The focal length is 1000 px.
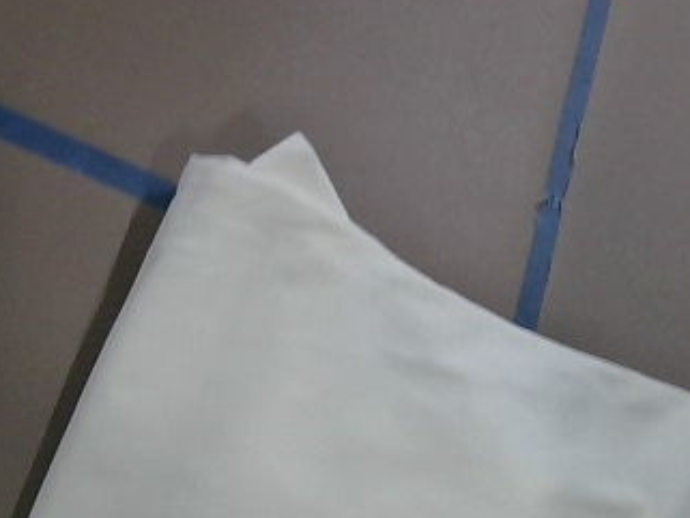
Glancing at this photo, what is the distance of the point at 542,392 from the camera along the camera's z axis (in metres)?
0.34

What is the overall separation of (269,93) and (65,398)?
11.9cm

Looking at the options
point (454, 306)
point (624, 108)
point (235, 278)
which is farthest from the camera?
point (624, 108)

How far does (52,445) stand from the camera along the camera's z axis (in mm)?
274

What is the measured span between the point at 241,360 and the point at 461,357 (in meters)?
0.08

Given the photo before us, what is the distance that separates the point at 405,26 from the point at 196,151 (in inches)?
3.68

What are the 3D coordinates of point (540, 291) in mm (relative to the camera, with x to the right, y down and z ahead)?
(68, 11, 352)

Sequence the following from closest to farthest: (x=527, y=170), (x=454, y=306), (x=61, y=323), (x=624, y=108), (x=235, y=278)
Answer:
(x=61, y=323)
(x=235, y=278)
(x=454, y=306)
(x=527, y=170)
(x=624, y=108)

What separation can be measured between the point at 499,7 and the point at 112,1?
143mm

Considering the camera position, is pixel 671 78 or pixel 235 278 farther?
pixel 671 78

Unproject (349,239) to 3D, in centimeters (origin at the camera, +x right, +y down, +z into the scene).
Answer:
(0.1, -0.6, 32.5)

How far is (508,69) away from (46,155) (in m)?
0.17

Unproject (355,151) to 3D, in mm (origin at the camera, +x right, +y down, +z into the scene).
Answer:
(4, -35, 337)

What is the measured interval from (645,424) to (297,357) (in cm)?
13.2

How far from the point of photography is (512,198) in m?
0.36

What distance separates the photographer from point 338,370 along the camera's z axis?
0.31 meters

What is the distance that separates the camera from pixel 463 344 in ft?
1.09

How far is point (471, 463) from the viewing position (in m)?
0.32

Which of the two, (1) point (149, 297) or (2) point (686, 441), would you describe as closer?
(1) point (149, 297)

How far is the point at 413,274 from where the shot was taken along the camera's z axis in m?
0.33

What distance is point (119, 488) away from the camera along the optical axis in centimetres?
27.5

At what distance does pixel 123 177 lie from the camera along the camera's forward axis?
30.3 centimetres
